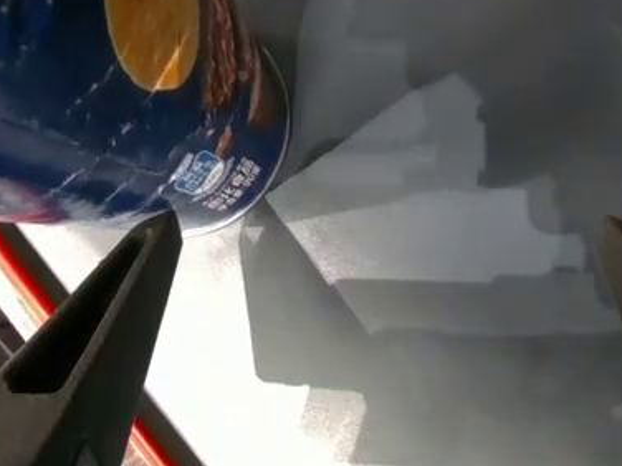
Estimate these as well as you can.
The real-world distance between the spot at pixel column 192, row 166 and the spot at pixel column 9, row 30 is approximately 5.9 centimetres.
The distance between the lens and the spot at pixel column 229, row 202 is 15.4 centimetres.
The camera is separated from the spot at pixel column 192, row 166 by 12.2 centimetres.
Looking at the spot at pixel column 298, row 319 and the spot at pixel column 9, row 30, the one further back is the spot at pixel column 298, row 319.
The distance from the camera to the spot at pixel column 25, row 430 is 7.1 centimetres.
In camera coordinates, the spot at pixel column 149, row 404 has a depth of 17.3 centimetres.
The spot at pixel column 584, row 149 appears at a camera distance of 15.5 centimetres.
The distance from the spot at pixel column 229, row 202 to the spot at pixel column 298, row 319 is 4.2 centimetres.
